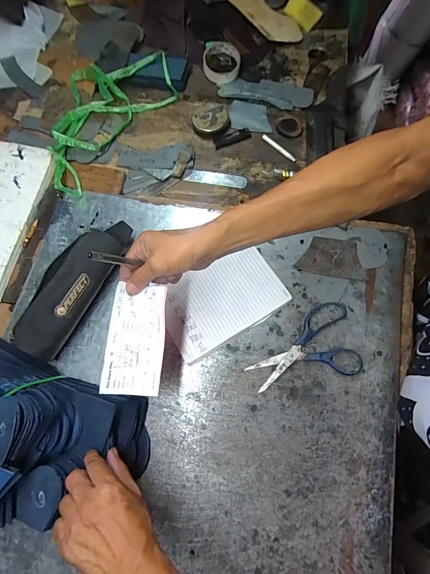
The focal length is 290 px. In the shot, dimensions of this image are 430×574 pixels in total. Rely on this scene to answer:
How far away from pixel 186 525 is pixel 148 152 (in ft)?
2.134

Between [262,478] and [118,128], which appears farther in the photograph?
[118,128]

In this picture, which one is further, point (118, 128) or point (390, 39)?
point (390, 39)

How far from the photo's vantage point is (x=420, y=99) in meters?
1.506

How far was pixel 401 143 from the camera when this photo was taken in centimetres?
29.4

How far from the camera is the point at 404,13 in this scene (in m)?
1.489

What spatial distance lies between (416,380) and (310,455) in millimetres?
175

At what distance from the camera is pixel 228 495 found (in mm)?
408

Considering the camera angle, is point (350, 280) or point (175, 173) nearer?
point (350, 280)

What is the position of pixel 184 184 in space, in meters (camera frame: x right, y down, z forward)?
(-0.061, -0.207, 0.595)

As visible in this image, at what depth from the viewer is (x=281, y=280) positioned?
492 millimetres

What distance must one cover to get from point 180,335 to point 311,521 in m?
0.310

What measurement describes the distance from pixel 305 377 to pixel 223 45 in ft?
2.415

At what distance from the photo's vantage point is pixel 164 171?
0.596 metres

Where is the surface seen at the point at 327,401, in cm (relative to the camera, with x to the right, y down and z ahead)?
(16.6, 17.0, 43.6)

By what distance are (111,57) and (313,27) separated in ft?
1.628

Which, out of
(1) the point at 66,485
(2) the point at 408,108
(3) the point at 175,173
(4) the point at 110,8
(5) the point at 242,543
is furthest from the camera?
(2) the point at 408,108

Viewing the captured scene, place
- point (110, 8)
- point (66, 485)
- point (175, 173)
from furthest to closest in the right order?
point (110, 8) → point (175, 173) → point (66, 485)

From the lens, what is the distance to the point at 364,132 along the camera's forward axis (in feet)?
2.918

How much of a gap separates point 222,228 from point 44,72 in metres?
0.682

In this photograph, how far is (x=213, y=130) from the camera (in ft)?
1.987

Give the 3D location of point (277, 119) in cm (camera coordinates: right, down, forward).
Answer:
(13.2, -35.4, 62.3)

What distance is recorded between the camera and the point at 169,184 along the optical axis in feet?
1.953
